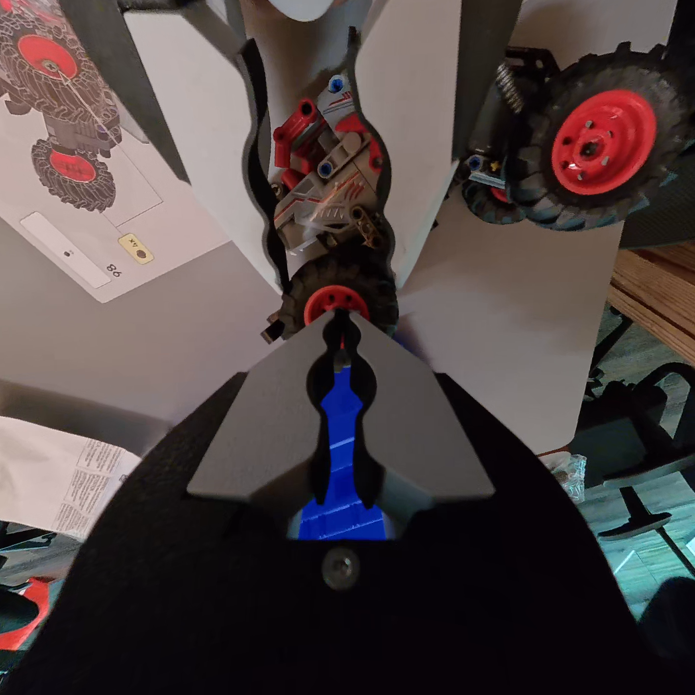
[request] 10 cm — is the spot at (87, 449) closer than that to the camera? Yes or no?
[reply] No.
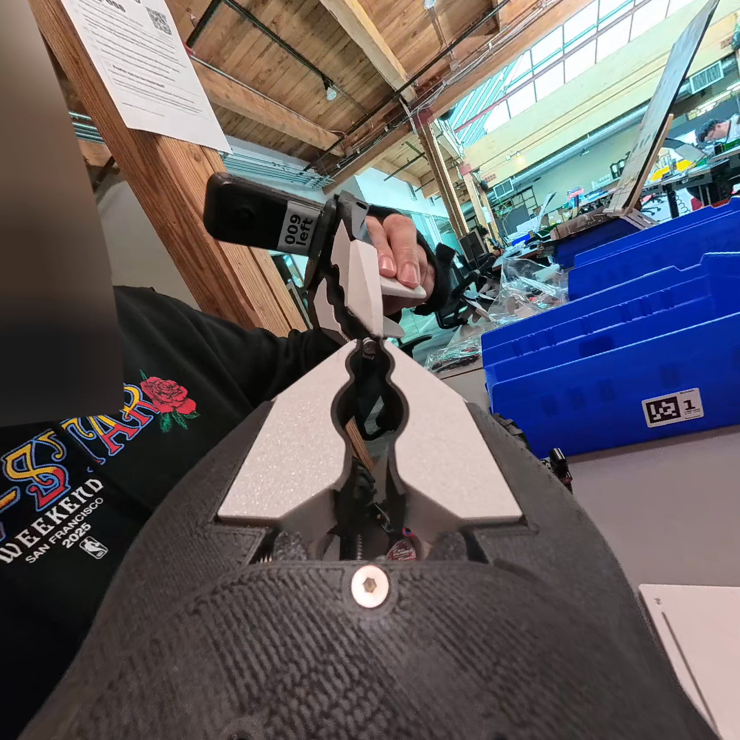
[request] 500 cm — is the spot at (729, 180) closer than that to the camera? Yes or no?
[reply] Yes.
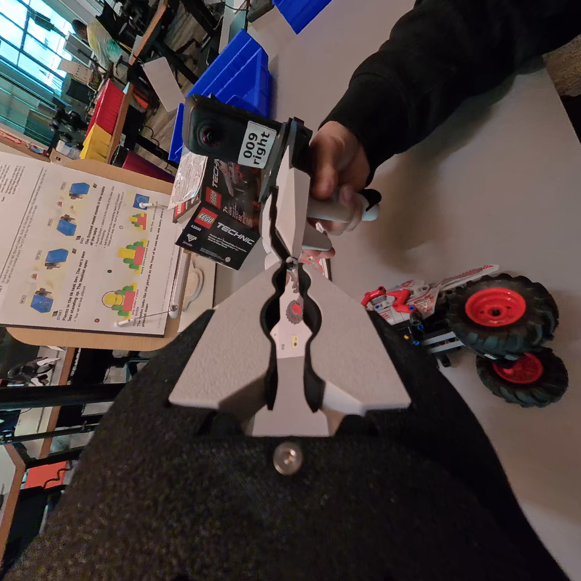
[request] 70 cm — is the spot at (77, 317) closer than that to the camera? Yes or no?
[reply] Yes.
